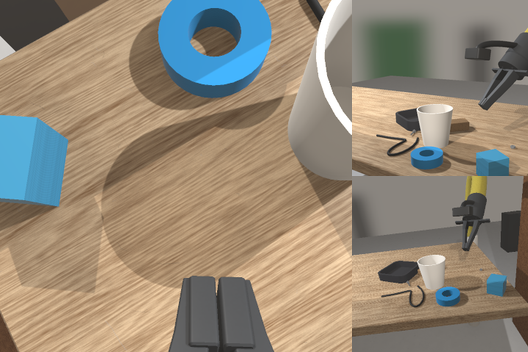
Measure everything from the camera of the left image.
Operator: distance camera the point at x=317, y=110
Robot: About 13.3 centimeters.
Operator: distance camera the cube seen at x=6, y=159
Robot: About 17.2 centimeters.
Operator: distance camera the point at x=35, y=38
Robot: About 71.7 centimeters.
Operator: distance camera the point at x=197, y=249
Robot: About 20.0 centimeters.
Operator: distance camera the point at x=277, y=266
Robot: About 19.6 centimeters.
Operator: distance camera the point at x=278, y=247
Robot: About 19.8 centimeters.
